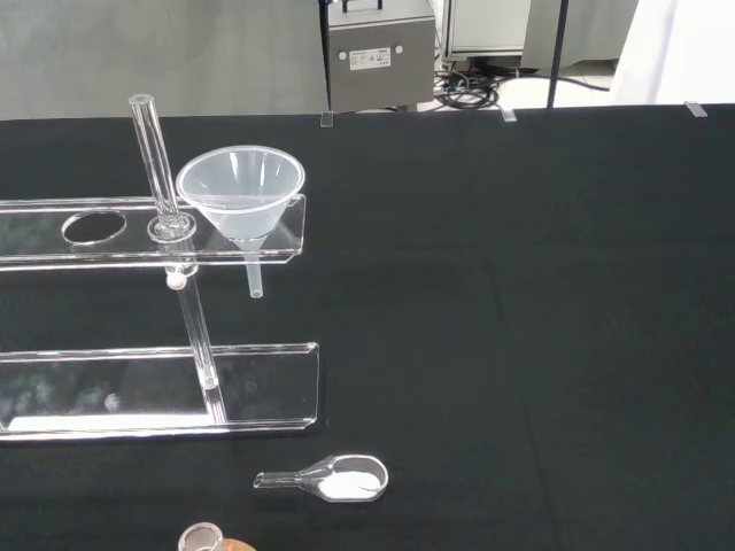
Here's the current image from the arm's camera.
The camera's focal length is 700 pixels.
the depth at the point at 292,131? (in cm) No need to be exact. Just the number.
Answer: 102
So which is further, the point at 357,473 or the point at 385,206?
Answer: point at 385,206
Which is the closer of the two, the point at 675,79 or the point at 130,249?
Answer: point at 130,249
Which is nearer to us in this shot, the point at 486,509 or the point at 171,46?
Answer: point at 486,509
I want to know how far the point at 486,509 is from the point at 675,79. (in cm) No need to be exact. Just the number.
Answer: 123
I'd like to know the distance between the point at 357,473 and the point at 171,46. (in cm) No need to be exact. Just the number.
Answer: 139
